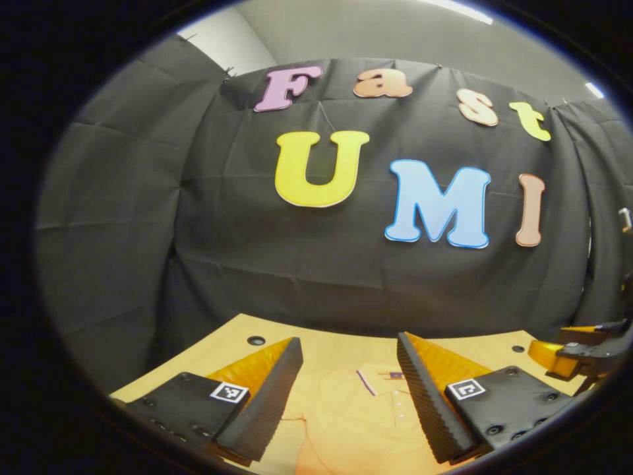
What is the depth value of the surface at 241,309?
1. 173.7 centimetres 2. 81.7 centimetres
2

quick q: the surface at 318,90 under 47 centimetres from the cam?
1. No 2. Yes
1

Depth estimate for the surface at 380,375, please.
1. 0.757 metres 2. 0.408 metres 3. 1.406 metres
2

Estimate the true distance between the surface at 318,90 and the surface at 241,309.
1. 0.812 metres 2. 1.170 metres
2

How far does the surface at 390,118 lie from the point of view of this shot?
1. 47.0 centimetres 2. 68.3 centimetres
2

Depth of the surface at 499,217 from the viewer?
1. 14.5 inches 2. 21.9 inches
2

